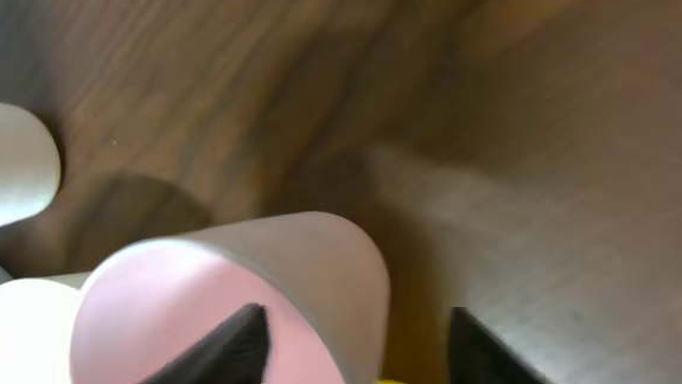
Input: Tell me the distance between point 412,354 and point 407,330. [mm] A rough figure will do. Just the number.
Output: 11
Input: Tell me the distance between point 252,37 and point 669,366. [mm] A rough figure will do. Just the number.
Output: 200
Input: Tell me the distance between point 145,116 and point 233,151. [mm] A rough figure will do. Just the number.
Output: 48
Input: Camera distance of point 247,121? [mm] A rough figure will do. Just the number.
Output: 166
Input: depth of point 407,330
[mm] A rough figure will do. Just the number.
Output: 157
